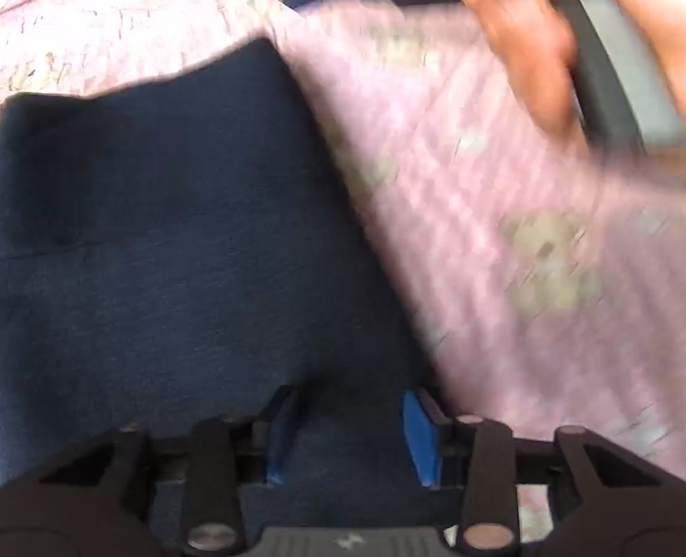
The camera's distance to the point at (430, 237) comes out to 0.219 m.
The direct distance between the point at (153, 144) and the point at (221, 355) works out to 0.107 m.
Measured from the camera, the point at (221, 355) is 0.162 m away.
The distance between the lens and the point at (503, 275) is 0.212 m.
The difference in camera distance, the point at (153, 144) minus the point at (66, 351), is 0.048 m.
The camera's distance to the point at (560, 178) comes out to 0.251 m.
